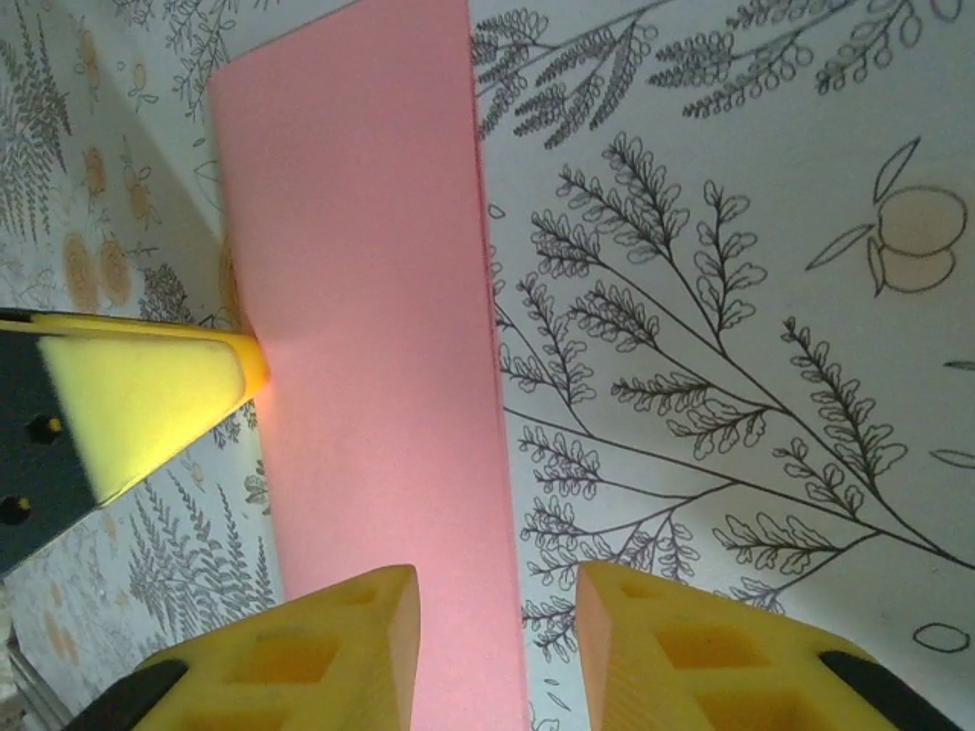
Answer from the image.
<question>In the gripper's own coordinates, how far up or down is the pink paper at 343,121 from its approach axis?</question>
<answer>Up 65 mm</answer>
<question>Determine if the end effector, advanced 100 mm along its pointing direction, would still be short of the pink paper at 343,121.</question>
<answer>Nope</answer>
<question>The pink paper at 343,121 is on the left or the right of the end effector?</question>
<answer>Left</answer>
